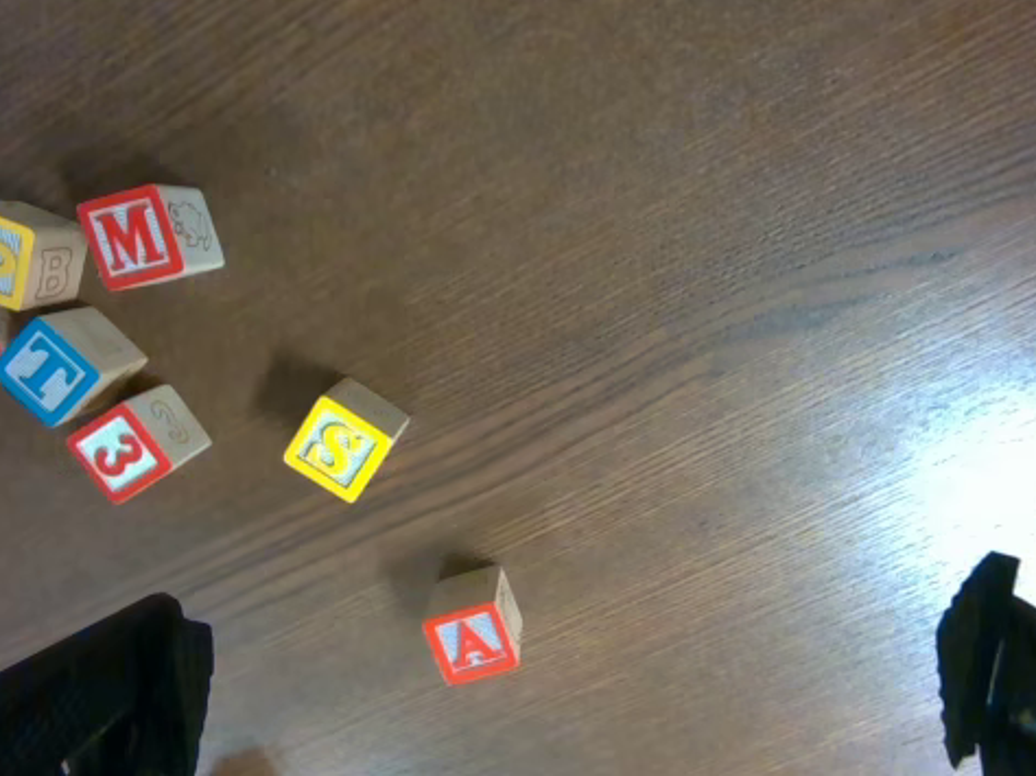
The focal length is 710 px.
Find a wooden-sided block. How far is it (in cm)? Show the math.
Position in the image: (71, 353)
Edges: (26, 405), (109, 322)
Apparent size = sqrt((109 - 26)^2 + (405 - 322)^2) = 117 px
Actual size ≈ 4.1 cm
Depth = focal length * actual size / apparent size = 710 * 4.1 / 117 = 24.9 cm
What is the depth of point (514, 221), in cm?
26.6
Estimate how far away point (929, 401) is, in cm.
27.7
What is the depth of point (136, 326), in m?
0.280
